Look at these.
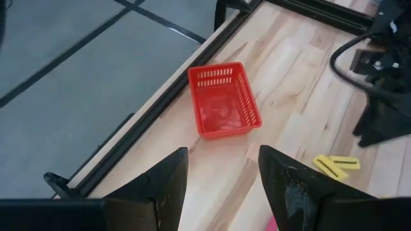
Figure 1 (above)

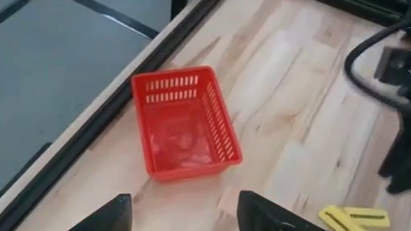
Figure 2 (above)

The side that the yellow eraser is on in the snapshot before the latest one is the right.
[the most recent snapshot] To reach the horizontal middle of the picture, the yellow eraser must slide left.
